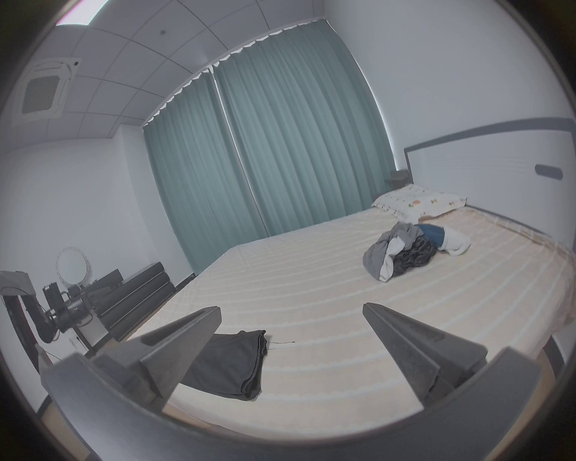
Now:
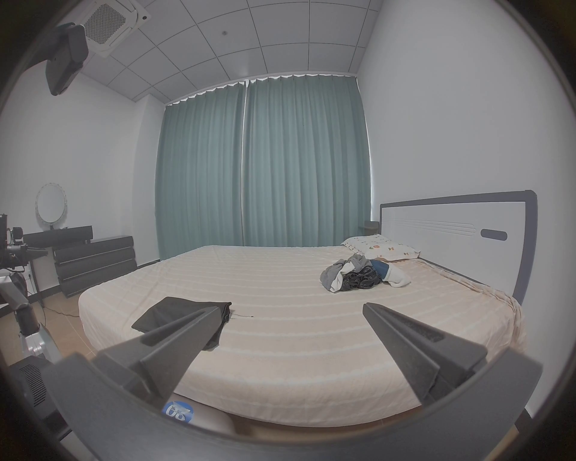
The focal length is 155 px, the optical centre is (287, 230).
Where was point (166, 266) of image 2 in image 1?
[194, 288]
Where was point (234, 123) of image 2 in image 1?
[214, 114]
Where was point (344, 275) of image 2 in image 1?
[393, 257]
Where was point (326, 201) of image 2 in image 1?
[342, 162]
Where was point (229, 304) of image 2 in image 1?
[263, 332]
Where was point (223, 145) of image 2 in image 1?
[213, 141]
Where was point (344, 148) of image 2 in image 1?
[342, 97]
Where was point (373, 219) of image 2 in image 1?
[398, 167]
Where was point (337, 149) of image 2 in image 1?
[335, 101]
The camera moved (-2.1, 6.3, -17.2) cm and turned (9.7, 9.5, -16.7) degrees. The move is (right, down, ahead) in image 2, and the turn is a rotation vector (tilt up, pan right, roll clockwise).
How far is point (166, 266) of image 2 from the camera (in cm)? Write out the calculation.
In image 1: (194, 288)
Lens distortion: too large to triangulate
Depth by eye ~ 92.4 cm
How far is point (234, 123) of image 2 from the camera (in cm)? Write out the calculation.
In image 1: (214, 114)
Lens distortion: too large to triangulate
Depth by eye ~ 189.6 cm
